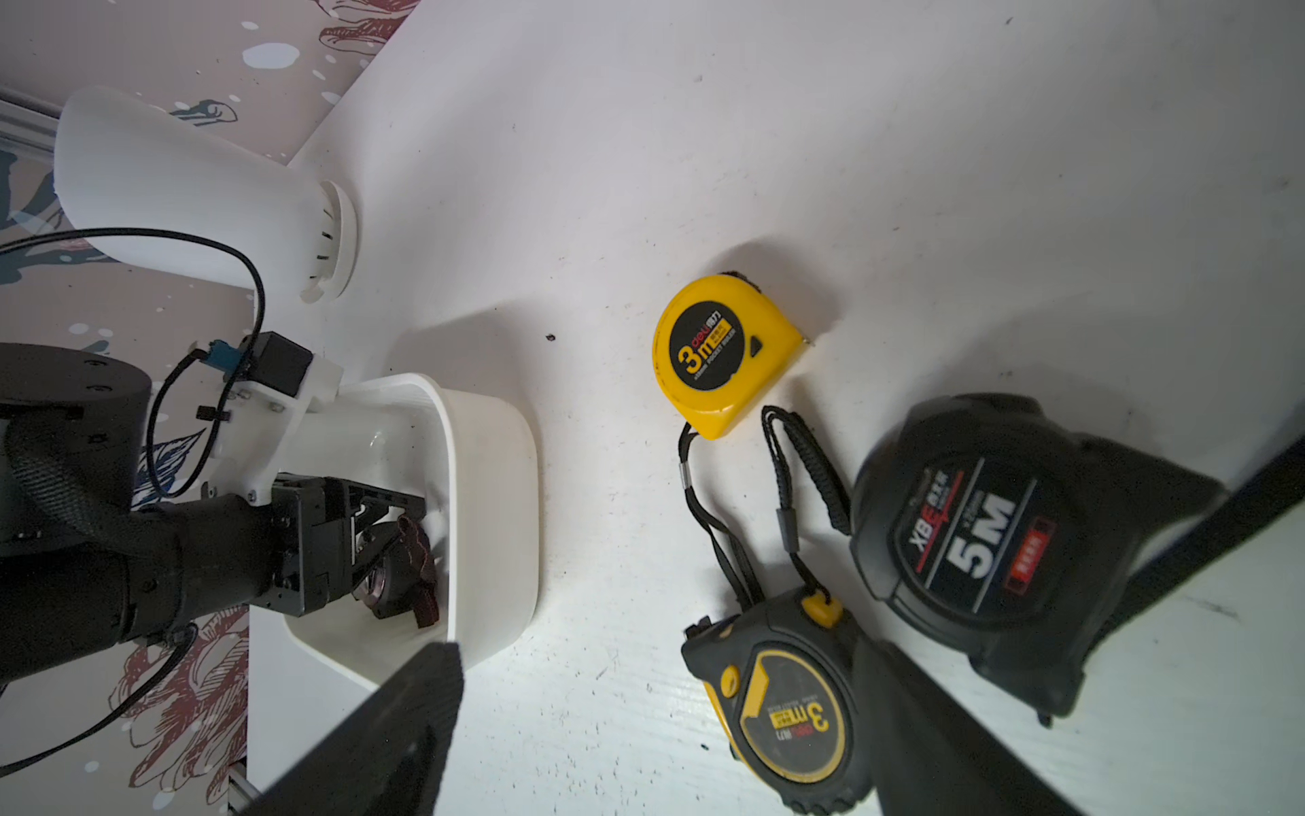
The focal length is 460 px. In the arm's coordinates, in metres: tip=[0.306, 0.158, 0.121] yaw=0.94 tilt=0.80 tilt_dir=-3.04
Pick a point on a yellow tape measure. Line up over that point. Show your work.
Yellow tape measure: pixel (727, 341)
Going straight down, the gripper lands at: (807, 566)
Gap right in the picture ~ -0.024 m
Gap up in the picture ~ 0.084 m
Picture right, in the arm's axes = (cos(yaw), sin(yaw)) = (cos(0.94), sin(0.94)) = (0.590, 0.808)
Picture up, in the arm's axes = (-sin(yaw), cos(yaw)) = (-0.808, 0.590)
Move = gap right * picture right + gap up * picture up = -0.024 * (0.590, 0.808) + 0.084 * (-0.808, 0.590) = (-0.082, 0.030) m
Goal = tip + move = (0.306, 0.158) + (-0.082, 0.030) = (0.224, 0.188) m
Distance to move = sqrt((-0.082)**2 + 0.030**2) = 0.087 m
Lined up to begin with (within 0.02 m)? 0.087 >= 0.02, so no
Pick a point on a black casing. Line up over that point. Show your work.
Black casing: pixel (1125, 494)
Going straight down, the gripper lands at: (807, 566)
Gap right in the picture ~ 0.087 m
Gap up in the picture ~ 0.032 m
Picture right, in the arm's axes = (cos(yaw), sin(yaw)) = (cos(0.94), sin(0.94)) = (0.590, 0.808)
Picture up, in the arm's axes = (-sin(yaw), cos(yaw)) = (-0.808, 0.590)
Move = gap right * picture right + gap up * picture up = 0.087 * (0.590, 0.808) + 0.032 * (-0.808, 0.590) = (0.025, 0.089) m
Goal = tip + move = (0.306, 0.158) + (0.025, 0.089) = (0.331, 0.247) m
Distance to move = sqrt(0.025**2 + 0.089**2) = 0.092 m
Lined up to begin with (within 0.02 m)? 0.092 >= 0.02, so no
